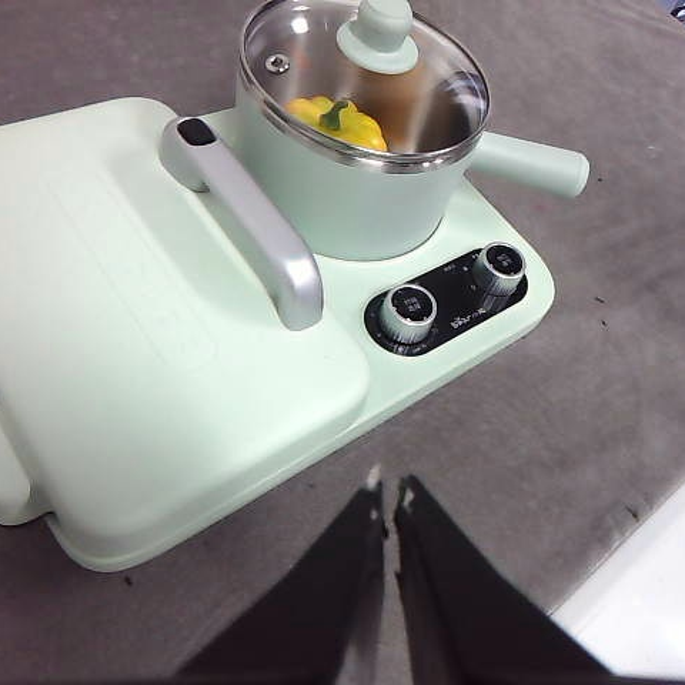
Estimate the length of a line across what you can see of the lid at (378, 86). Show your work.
Real size ≈ 15.2 cm
Edge pixels: (244, 86), (485, 86)
Size in pixels = 485 − 244 = 241 px
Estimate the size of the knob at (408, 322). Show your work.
Real size ≈ 3.7 cm
Edge pixels: (408, 284), (408, 343)
Size in pixels = 343 − 284 = 59 px
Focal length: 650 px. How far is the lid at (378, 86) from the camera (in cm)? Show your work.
Depth = focal length × real size ÷ size in pixels = 650 × 15.2 ÷ 241 = 41.0 cm
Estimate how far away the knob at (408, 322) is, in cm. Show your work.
Depth = focal length × real size ÷ size in pixels = 650 × 3.7 ÷ 59 = 40.8 cm
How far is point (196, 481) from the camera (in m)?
0.29
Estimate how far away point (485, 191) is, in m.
0.59
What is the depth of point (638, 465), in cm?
46.8
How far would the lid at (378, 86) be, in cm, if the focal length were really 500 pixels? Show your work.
Depth = focal length × real size ÷ size in pixels = 500 × 15.2 ÷ 241 = 31.5 cm
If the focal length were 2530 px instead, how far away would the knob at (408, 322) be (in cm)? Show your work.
Depth = focal length × real size ÷ size in pixels = 2530 × 3.7 ÷ 59 = 158.7 cm
